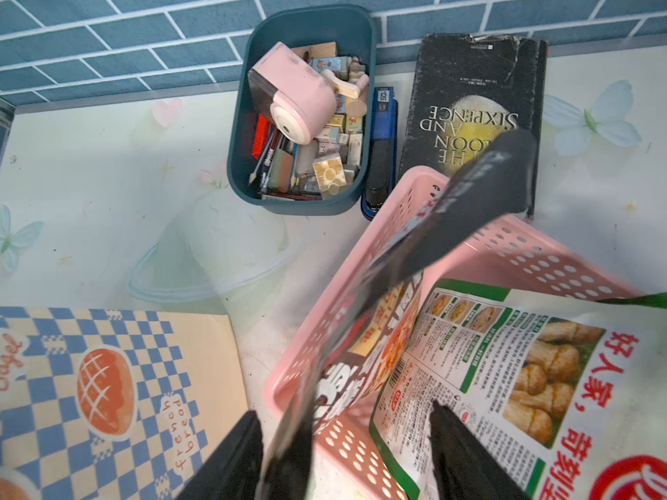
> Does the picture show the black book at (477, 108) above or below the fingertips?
above
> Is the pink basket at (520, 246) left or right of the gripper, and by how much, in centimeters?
16.9cm to the right
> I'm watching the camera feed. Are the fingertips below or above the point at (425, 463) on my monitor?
above
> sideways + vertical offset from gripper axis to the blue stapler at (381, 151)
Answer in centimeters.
4.5cm to the right / 4.8cm up
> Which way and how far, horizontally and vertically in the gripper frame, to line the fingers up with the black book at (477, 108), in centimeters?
16.3cm to the right / 8.9cm up
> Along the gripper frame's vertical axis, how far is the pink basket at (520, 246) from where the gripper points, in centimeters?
2.1cm down
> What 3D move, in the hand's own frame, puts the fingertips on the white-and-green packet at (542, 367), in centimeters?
12.2cm to the right / 4.3cm down / 6.4cm forward
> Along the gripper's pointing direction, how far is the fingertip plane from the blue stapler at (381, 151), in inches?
10.8in
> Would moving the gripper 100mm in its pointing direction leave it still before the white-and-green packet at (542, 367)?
no
